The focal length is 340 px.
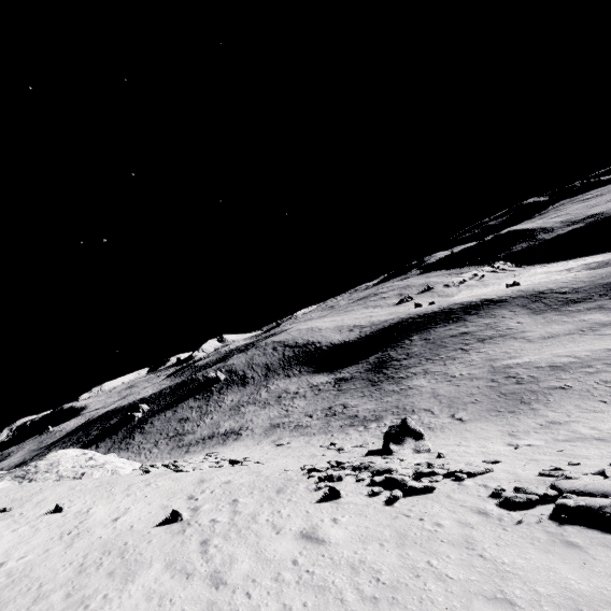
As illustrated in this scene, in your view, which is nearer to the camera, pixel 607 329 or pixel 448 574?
pixel 448 574

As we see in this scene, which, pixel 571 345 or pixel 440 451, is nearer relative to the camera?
pixel 440 451

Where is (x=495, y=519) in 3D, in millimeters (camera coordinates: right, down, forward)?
(5928, 6729, 11001)

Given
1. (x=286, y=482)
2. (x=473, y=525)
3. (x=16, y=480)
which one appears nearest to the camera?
(x=473, y=525)

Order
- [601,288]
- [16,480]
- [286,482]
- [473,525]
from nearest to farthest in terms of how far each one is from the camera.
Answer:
[473,525], [286,482], [16,480], [601,288]

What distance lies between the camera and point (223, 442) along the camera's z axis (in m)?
55.8

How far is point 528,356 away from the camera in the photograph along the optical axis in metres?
39.2

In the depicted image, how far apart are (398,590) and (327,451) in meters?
22.3

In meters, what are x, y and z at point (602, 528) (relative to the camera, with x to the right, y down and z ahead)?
(8.02, 6.06, 9.57)

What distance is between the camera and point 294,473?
2047cm

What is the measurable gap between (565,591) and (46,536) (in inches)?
720

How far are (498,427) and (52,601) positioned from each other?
26.5 metres

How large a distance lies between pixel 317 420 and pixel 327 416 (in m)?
1.60

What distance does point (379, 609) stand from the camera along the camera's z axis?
7.93 meters

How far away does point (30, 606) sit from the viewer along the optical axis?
31.9 feet

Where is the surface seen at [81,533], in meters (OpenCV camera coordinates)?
(-9.49, 9.66, 14.37)

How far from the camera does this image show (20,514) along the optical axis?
17.5m

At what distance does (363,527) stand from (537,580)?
5125mm

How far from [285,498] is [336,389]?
4797 cm

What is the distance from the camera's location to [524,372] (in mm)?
33879

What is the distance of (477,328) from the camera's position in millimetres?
59360

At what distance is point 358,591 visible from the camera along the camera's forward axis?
28.2 feet
